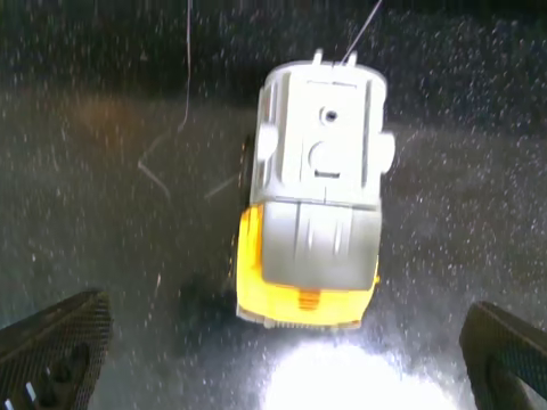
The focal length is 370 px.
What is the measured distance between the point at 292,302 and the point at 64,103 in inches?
6.29

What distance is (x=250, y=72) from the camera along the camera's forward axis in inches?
8.05

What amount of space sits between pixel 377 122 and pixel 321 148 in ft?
0.078

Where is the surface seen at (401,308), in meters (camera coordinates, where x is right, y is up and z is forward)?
(0.066, -0.053, 0.189)

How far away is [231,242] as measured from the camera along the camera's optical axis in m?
0.188

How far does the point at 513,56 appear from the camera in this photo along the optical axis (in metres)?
0.217

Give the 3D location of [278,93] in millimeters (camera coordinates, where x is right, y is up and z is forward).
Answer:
(2, 40, 134)

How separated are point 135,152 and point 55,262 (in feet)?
0.223

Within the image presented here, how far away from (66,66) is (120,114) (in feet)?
0.134

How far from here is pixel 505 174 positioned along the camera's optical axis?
0.204 meters

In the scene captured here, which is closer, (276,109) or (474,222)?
(276,109)

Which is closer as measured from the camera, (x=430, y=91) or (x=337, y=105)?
(x=337, y=105)

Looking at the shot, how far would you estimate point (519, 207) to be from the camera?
0.202 metres

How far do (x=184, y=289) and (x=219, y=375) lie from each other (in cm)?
4.5

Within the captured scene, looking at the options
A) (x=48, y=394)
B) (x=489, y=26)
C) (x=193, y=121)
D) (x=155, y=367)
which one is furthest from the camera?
(x=489, y=26)

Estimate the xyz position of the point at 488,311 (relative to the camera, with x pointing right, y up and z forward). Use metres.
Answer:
(0.052, -0.026, 0.090)

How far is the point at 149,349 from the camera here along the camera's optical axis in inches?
6.98

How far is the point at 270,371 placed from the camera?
17.9 centimetres

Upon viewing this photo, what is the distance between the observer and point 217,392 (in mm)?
176

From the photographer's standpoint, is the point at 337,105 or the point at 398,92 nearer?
the point at 337,105

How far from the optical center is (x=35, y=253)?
18.2cm

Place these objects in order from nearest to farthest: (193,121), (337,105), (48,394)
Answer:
(48,394), (337,105), (193,121)

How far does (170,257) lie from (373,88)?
12.3cm
